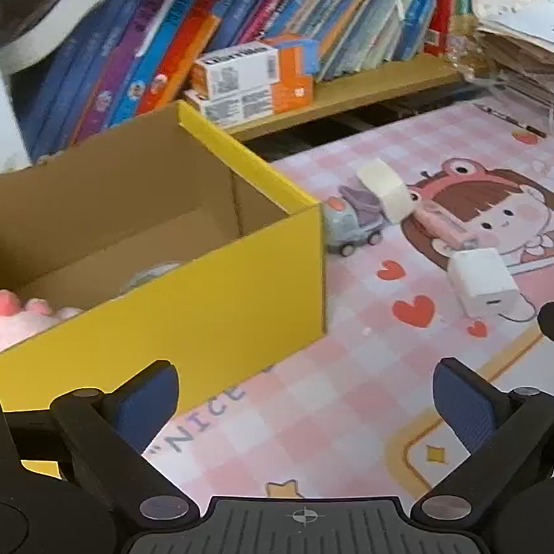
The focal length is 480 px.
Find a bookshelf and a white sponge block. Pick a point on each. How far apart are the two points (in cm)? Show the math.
Bookshelf: at (393, 80), depth ≈ 63.2 cm
White sponge block: at (375, 176), depth ≈ 43.7 cm
Offset across the image ≈ 17.7 cm
Depth offset = 63.2 - 43.7 = 19.5 cm
Distance = √(offset across the image² + depth offset²) = √(17.7² + 19.5²) = 26.3 cm
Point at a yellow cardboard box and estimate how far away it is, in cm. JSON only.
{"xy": [160, 187], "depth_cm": 43.9}
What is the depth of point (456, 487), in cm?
6.4
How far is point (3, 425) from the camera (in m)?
0.075
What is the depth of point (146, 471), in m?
0.069
